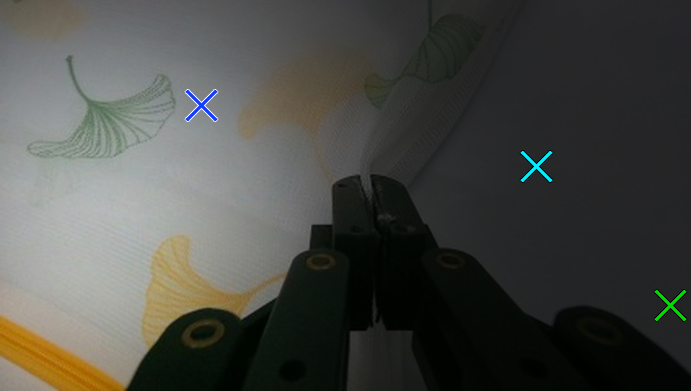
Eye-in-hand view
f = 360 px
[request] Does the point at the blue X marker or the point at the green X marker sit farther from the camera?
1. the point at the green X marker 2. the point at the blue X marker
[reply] 2
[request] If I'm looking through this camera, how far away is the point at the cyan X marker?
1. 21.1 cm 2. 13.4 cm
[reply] 2
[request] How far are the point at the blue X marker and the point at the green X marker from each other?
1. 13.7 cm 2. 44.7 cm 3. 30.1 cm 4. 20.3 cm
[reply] 4
